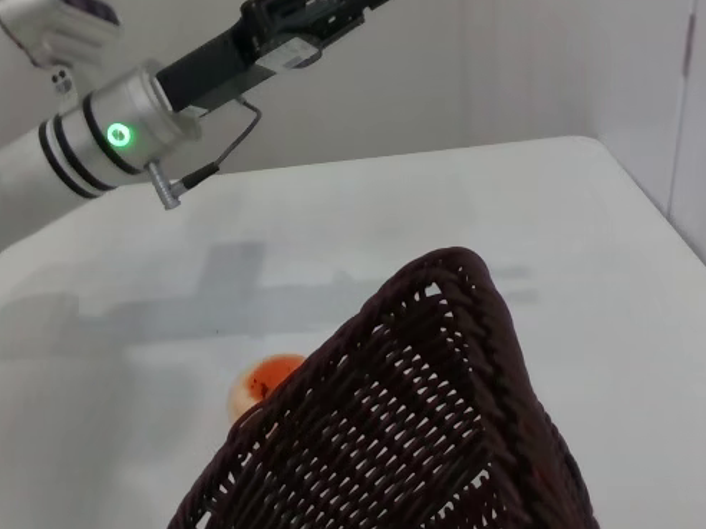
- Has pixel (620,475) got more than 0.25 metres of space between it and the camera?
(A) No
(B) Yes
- B
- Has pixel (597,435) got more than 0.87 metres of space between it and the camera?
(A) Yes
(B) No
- B
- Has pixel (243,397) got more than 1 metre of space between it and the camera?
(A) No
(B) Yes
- A
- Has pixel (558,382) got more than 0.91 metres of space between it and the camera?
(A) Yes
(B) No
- B
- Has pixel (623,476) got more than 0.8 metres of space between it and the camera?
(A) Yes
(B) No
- B
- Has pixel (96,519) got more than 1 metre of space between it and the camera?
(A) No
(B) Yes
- A
